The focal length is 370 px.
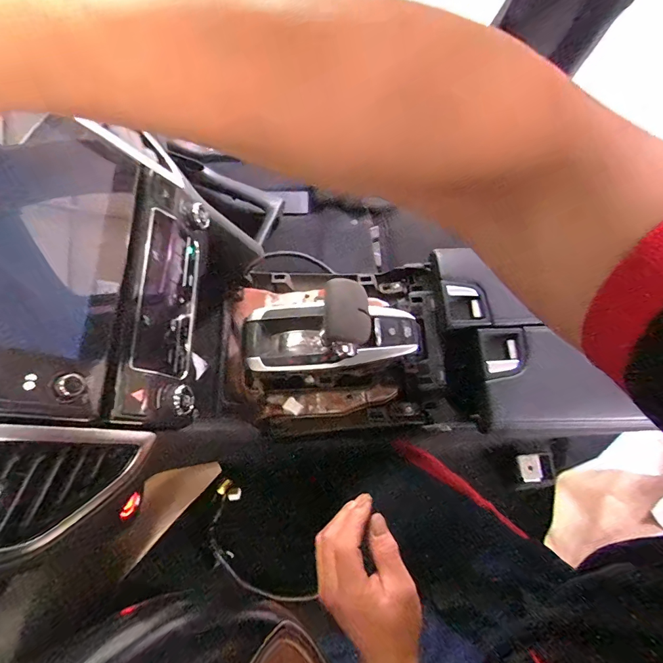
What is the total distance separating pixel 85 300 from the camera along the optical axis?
0.279m

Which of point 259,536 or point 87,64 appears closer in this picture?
point 87,64

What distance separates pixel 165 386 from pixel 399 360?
28.1cm

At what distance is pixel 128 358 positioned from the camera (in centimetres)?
29.9

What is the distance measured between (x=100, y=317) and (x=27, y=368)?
0.059 m

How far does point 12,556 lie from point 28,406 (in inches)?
4.07

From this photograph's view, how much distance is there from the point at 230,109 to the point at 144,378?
8.80 inches

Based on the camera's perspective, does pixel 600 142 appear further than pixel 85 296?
No

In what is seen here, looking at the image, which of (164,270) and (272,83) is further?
(164,270)

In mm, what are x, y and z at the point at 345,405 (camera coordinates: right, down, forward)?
(19, 99, 502)

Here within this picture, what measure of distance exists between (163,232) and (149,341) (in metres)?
0.106

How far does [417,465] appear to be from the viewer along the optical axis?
64.6 centimetres

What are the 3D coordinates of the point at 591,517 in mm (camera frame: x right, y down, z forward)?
(571, 409, 825)

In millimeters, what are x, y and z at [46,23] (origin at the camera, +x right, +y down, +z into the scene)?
(-103, -112, 136)

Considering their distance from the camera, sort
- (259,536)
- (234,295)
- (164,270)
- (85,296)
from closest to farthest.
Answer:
1. (85,296)
2. (164,270)
3. (234,295)
4. (259,536)

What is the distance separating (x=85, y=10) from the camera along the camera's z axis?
137mm

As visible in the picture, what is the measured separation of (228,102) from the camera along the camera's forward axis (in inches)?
6.37

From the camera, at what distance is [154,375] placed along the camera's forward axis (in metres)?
0.312

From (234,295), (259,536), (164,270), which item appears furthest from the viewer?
(259,536)

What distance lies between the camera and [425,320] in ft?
1.699

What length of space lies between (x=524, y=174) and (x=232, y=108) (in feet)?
0.440

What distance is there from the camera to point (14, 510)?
242mm

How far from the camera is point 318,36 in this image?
0.152 metres
